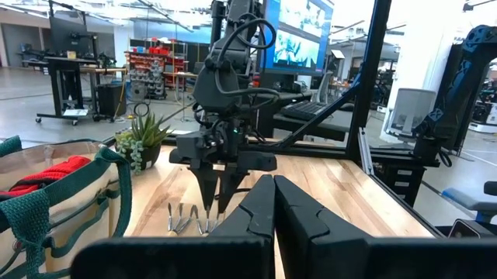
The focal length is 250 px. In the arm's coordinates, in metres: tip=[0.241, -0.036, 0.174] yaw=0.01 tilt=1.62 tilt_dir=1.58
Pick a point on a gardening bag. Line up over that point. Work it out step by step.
Gardening bag: pixel (39, 233)
Going straight down, the gripper lands: below the image
Error right in the image ≈ -0.158 m
Error up in the image ≈ 0.055 m
Image right, in the arm's axes = (cos(yaw), sin(yaw)) = (cos(0.01), sin(0.01)) = (1.000, 0.010)
Image up, in the arm's axes = (-sin(yaw), cos(yaw)) = (-0.010, 1.000)
Move = error right * image right + error up * image up = -0.158 * (1.000, 0.010) + 0.055 * (-0.010, 1.000) = (-0.159, 0.053) m
New position = tip + move = (0.241, -0.036) + (-0.159, 0.053) = (0.082, 0.017) m
Distance to move = sqrt((-0.159)^2 + 0.053^2) = 0.168 m
Lined up before moving (within 0.02 m)? 0.168 >= 0.02, so no
